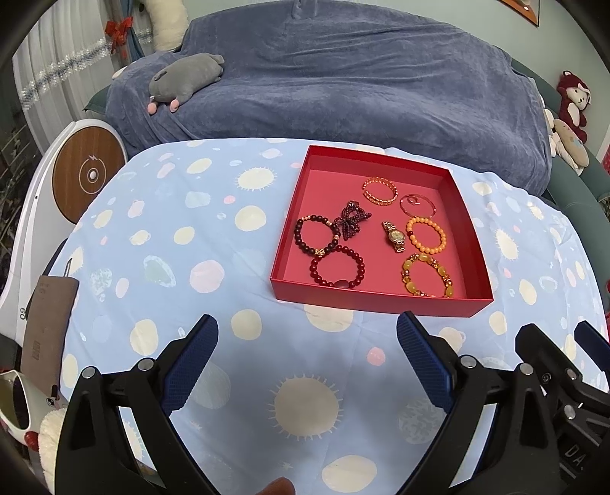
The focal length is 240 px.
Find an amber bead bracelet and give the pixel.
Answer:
[427,276]

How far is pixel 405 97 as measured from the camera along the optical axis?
31.23 inches

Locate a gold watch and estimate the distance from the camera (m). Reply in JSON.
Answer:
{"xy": [394, 237], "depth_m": 0.284}

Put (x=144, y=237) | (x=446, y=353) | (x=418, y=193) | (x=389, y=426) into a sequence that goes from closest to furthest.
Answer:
(x=446, y=353) < (x=389, y=426) < (x=144, y=237) < (x=418, y=193)

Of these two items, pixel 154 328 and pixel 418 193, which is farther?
pixel 418 193

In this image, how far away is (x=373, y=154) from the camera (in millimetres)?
339

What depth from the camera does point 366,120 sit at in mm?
744

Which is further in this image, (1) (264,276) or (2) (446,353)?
(1) (264,276)

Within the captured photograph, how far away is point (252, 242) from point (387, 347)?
0.203 metres

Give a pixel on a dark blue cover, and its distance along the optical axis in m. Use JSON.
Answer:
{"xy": [343, 84], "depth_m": 0.837}

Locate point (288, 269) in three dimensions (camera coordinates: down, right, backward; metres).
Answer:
(0.025, -0.019, -0.272)

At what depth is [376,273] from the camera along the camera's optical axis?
10.55 inches

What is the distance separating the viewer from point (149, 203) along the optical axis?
0.348 m

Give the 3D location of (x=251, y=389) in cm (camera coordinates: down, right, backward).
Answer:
(13.6, -5.2, -19.2)

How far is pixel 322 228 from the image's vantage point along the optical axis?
30.8 cm

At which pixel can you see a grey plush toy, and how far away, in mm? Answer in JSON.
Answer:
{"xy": [187, 76], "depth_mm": 752}

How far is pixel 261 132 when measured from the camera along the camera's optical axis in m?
0.808

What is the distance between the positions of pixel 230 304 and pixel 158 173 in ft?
1.150

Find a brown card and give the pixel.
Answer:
[46,324]

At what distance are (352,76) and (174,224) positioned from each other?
3.463 ft

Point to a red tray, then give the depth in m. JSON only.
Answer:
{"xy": [381, 297], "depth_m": 0.209}

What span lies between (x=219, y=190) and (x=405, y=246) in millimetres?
297

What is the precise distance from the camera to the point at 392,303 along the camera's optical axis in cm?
21.7
